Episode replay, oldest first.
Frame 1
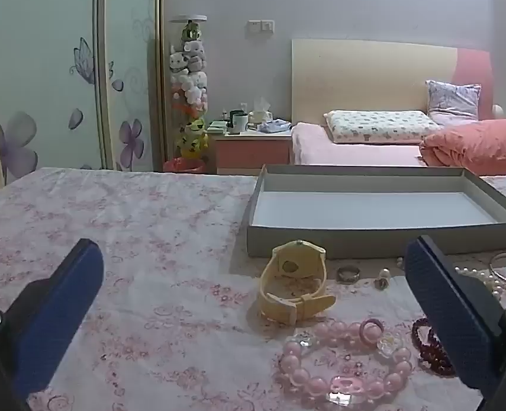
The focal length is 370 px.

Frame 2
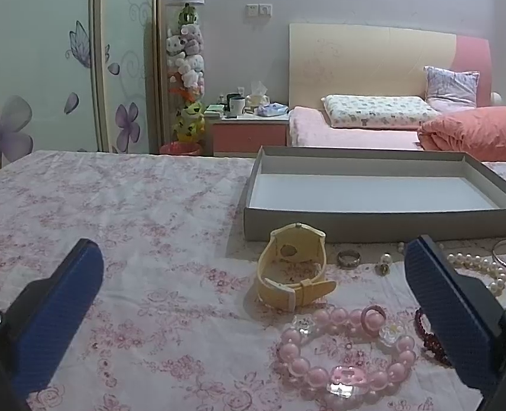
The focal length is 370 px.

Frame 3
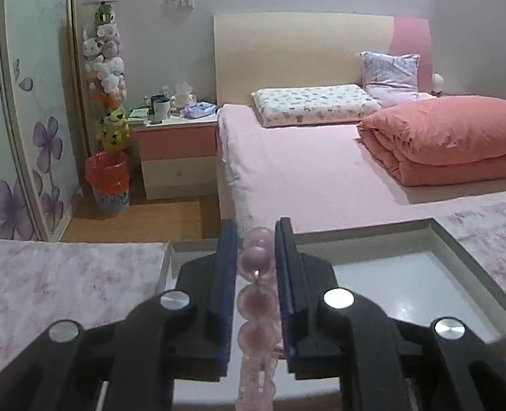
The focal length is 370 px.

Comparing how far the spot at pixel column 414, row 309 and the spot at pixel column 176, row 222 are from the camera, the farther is the spot at pixel column 176, row 222.
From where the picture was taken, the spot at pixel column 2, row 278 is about 36.6 cm away.
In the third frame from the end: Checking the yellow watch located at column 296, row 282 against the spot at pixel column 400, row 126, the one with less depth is the yellow watch located at column 296, row 282.
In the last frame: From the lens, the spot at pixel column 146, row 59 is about 198.6 cm away.
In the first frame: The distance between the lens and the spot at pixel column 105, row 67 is 147.1 cm.
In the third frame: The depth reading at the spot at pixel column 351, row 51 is 204.8 cm.
